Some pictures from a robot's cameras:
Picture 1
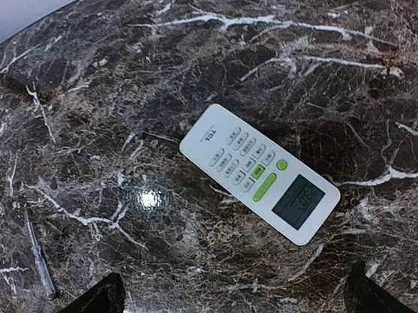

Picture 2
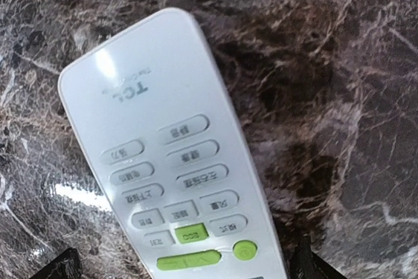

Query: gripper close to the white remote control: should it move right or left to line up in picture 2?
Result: left
